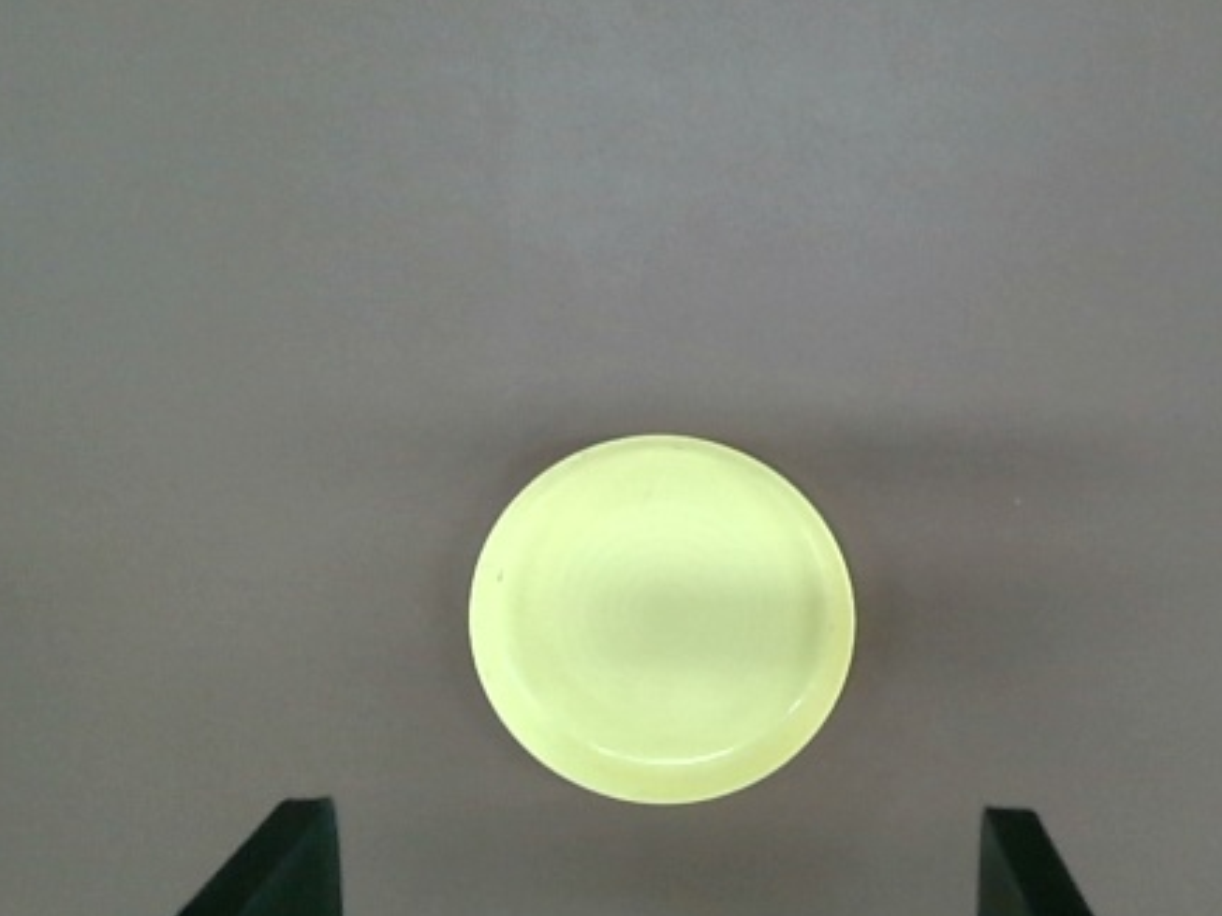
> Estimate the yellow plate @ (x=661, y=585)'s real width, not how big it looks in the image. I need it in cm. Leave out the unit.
18.4
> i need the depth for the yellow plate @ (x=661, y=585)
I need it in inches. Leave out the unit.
21.0
